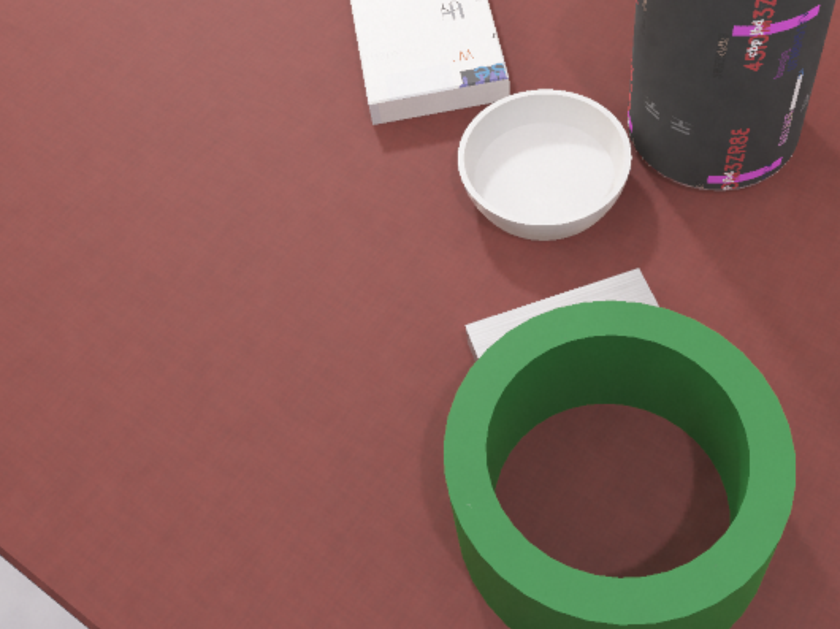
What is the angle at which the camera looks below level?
59 deg
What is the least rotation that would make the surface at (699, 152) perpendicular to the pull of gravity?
90 deg
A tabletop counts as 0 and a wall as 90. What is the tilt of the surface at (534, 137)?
0 deg
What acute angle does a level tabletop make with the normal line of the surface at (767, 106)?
0 deg
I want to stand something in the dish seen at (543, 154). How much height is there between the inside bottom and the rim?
1.4cm
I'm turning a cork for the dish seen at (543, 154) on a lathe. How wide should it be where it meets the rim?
6.1cm
